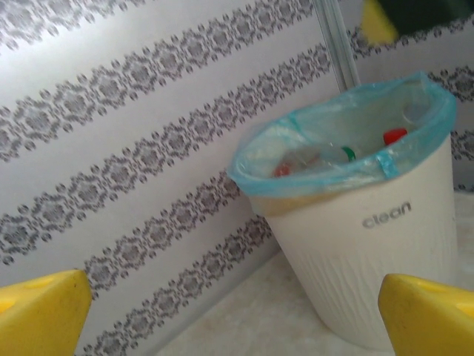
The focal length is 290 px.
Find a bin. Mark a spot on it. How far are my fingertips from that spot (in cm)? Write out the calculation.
Where the fingertips would meet: pixel (234, 286), depth ≈ 9.4 cm
Bin: pixel (370, 245), depth ≈ 30.3 cm
Forward = object depth − fingertip depth = 30.3 − 9.4 = 20.9 cm
Right of the fingertips ≈ 14.4 cm
Down from the fingertips ≈ 3.3 cm
Straight-line distance = √(forward² + right² + down²) = √(20.9² + 14.4² + 3.3²) = 25.6 cm
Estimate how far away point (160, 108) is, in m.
0.53
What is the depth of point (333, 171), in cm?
26.7
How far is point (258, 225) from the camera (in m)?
0.67
